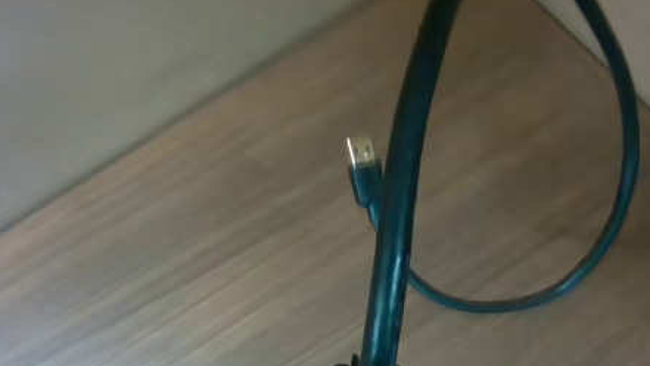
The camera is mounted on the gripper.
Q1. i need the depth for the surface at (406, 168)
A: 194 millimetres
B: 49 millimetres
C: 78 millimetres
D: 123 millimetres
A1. C

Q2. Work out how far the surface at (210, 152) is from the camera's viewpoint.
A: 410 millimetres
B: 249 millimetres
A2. A

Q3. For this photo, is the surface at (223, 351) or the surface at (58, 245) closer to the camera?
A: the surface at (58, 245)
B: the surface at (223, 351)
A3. B

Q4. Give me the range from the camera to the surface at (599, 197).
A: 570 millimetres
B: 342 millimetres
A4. B

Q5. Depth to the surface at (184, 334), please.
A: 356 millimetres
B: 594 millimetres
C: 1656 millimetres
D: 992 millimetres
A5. A

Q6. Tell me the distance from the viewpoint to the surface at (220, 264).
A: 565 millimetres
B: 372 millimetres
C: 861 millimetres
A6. B

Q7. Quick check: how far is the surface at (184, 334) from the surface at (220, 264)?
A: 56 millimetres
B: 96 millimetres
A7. A

